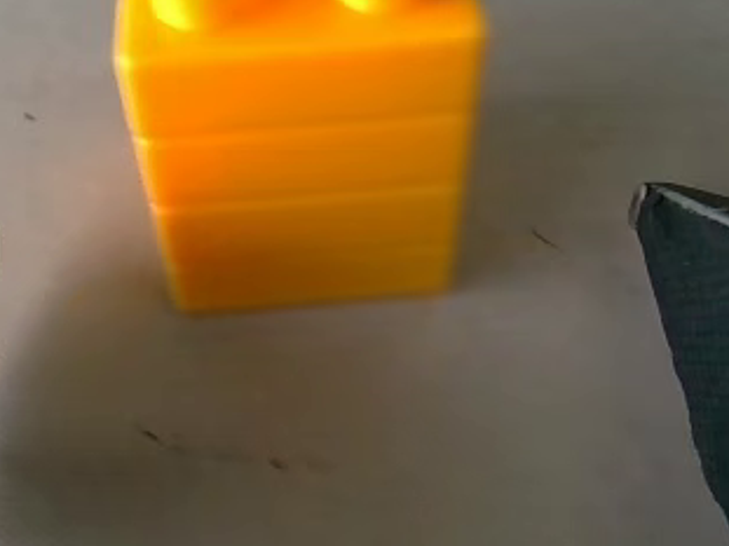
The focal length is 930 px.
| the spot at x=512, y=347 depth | 106 mm |
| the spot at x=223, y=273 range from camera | 101 mm |
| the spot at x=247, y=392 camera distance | 102 mm |
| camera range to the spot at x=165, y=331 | 106 mm |
